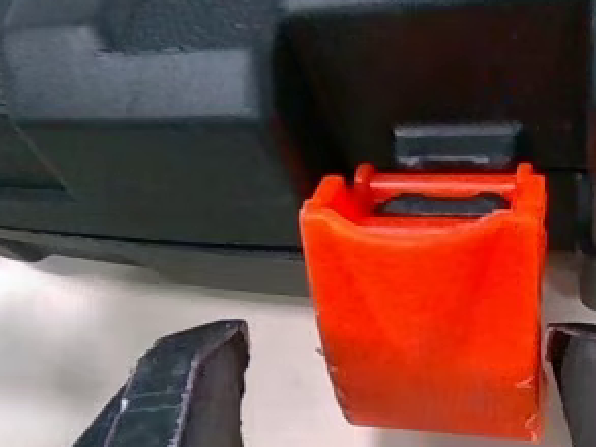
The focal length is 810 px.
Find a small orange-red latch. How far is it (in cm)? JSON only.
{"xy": [424, 261], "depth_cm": 9.0}
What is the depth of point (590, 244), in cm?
10.6
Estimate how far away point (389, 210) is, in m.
0.097
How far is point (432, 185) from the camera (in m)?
0.096
